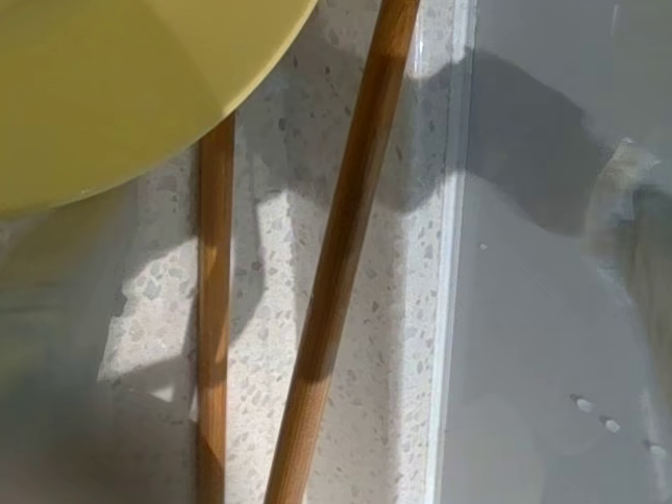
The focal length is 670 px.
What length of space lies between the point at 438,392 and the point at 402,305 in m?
0.037

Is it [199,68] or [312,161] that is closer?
[199,68]

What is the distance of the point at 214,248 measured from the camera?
0.165 metres

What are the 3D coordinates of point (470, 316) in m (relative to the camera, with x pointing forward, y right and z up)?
(0.198, 0.039, -0.019)

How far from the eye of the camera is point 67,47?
0.114 m

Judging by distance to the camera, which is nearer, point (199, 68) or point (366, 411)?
point (199, 68)

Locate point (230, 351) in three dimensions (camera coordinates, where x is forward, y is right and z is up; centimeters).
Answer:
(18.2, -2.9, -2.7)

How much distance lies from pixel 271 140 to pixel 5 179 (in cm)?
8.2

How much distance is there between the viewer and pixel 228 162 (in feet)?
0.519

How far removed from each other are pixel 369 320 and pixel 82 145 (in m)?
0.109

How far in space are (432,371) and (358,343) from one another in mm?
29

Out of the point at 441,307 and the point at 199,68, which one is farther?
the point at 441,307

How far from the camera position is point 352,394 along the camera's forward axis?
0.662ft

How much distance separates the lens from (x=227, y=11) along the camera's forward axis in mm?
109

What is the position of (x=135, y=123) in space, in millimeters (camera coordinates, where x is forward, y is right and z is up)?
(101, -31, 20)

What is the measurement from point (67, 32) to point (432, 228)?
4.21 inches

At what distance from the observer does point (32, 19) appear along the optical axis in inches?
4.60

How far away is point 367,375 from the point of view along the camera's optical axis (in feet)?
0.654

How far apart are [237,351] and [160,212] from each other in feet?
0.156

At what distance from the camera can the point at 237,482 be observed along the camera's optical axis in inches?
7.83

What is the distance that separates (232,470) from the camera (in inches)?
7.71
